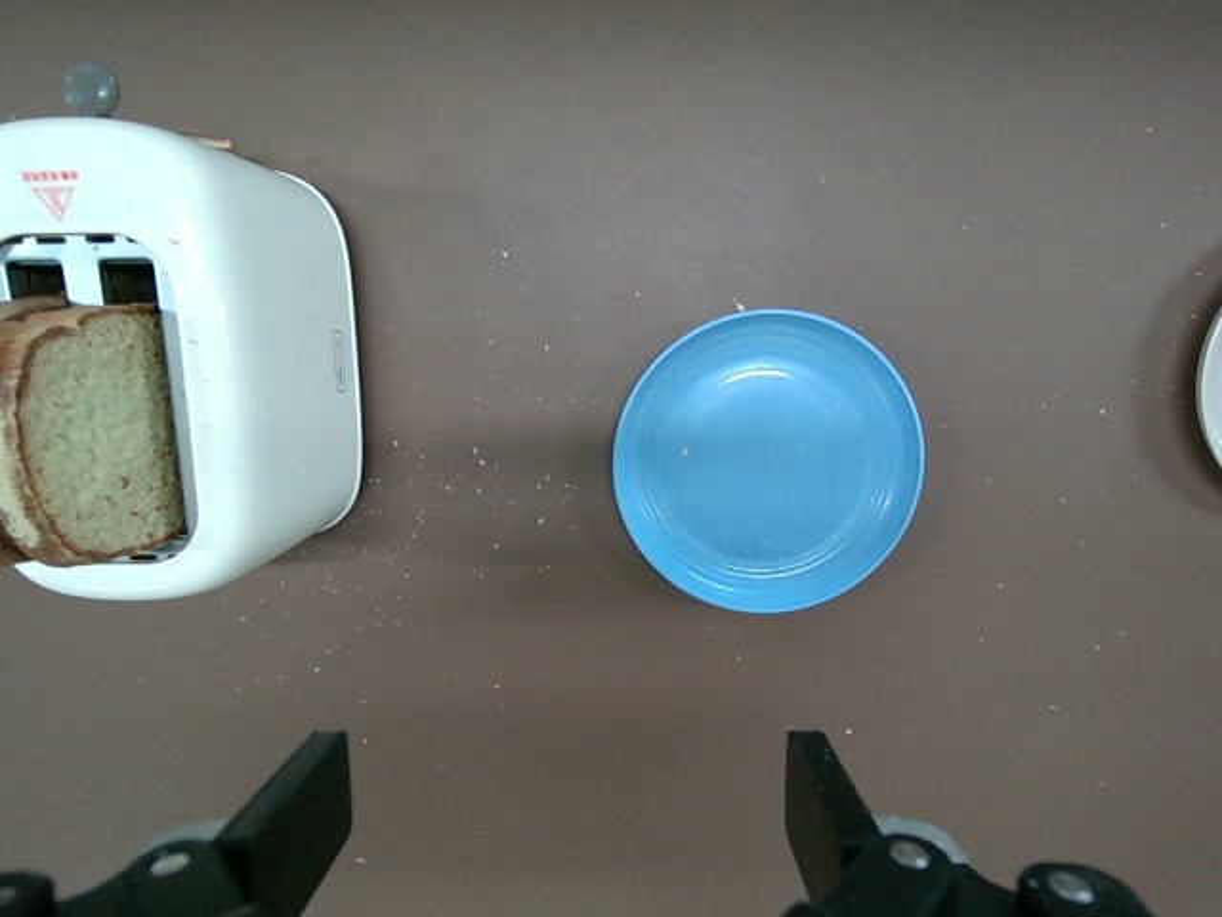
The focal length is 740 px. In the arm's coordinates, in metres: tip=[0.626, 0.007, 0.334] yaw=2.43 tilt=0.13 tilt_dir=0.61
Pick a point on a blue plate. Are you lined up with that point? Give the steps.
Blue plate: at (770, 444)
Going straight down, the gripper lands at: (617, 458)
Error right in the picture ≈ 0.100 m
Error up in the picture ≈ 0.005 m
Picture right, in the arm's axes = (cos(yaw), sin(yaw)) = (cos(2.43), sin(2.43)) = (-0.757, 0.653)
Picture up, in the arm's axes = (-sin(yaw), cos(yaw)) = (-0.653, -0.757)
Move = error right * picture right + error up * picture up = 0.100 * (-0.757, 0.653) + 0.005 * (-0.653, -0.757) = (-0.079, 0.062) m
Goal = tip + move = (0.626, 0.007) + (-0.079, 0.062) = (0.547, 0.069) m
Distance to move = sqrt((-0.079)^2 + 0.062^2) = 0.100 m
Lined up (within 0.02 m)? 0.100 >= 0.02, so no
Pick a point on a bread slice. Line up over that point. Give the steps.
Bread slice: at (90, 488)
Going straight down, the gripper lands at: (617, 458)
Error right in the picture ≈ -0.210 m
Error up in the picture ≈ 0.026 m, after correcting for the viewing angle (in raw pixels, the point is below the landing spot)
Picture right, in the arm's axes = (cos(yaw), sin(yaw)) = (cos(2.43), sin(2.43)) = (-0.757, 0.653)
Picture up, in the arm's axes = (-sin(yaw), cos(yaw)) = (-0.653, -0.757)
Move = error right * picture right + error up * picture up = -0.210 * (-0.757, 0.653) + 0.026 * (-0.653, -0.757) = (0.142, -0.157) m
Goal = tip + move = (0.626, 0.007) + (0.142, -0.157) = (0.768, -0.150) m
Distance to move = sqrt(0.142^2 + (-0.157)^2) = 0.212 m
Lined up already (within 0.02 m)? 0.212 >= 0.02, so no
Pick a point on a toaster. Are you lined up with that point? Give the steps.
Toaster: at (121, 211)
Going straight down, the gripper lands at: (617, 458)
Error right in the picture ≈ -0.208 m
Error up in the picture ≈ 0.140 m
Picture right, in the arm's axes = (cos(yaw), sin(yaw)) = (cos(2.43), sin(2.43)) = (-0.757, 0.653)
Picture up, in the arm's axes = (-sin(yaw), cos(yaw)) = (-0.653, -0.757)
Move = error right * picture right + error up * picture up = -0.208 * (-0.757, 0.653) + 0.140 * (-0.653, -0.757) = (0.066, -0.242) m
Goal = tip + move = (0.626, 0.007) + (0.066, -0.242) = (0.692, -0.235) m
Distance to move = sqrt(0.066^2 + (-0.242)^2) = 0.251 m
Lined up (within 0.02 m)? 0.251 >= 0.02, so no
